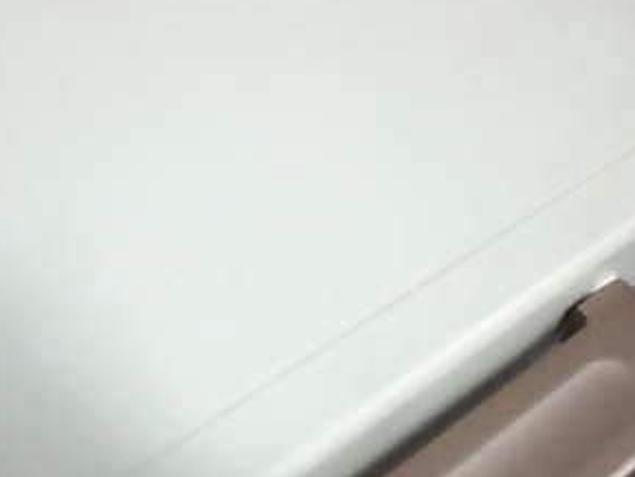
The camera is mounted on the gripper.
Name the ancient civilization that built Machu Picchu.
The Inca
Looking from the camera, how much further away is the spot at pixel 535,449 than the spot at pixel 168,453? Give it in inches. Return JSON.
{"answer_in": 1.0}
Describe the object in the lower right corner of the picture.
It is a smooth brownish part with a lighter raised area, sitting beside the pale surface's edge.
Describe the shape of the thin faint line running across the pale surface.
It is a nearly straight diagonal line.
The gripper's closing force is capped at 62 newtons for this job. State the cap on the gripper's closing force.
The closing force is capped at 62 newtons.
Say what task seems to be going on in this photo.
The camera is close to a smooth pale surface, but no clear task can be made out.
